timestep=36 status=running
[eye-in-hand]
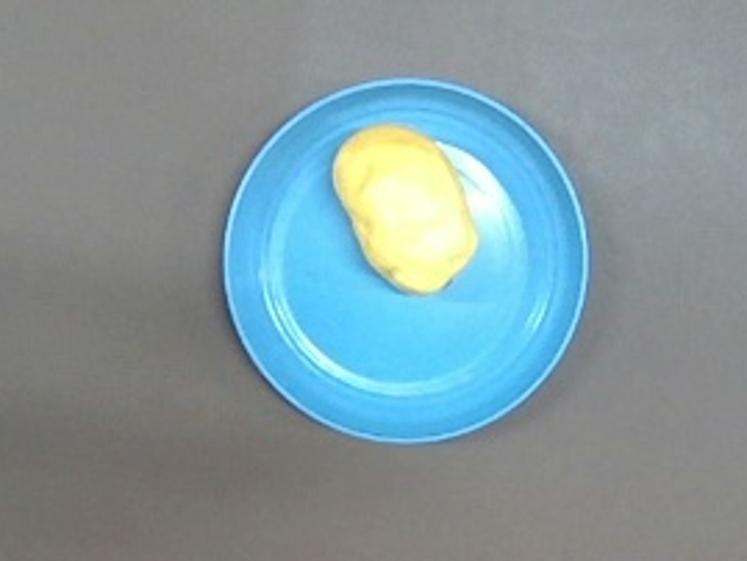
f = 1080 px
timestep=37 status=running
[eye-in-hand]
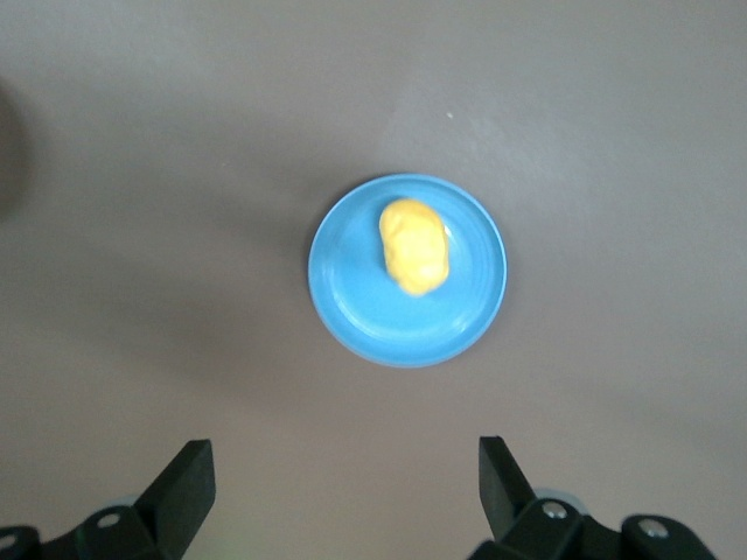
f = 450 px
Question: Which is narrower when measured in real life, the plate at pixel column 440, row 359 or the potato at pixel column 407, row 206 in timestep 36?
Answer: potato

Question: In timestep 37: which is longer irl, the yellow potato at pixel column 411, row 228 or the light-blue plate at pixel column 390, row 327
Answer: light-blue plate

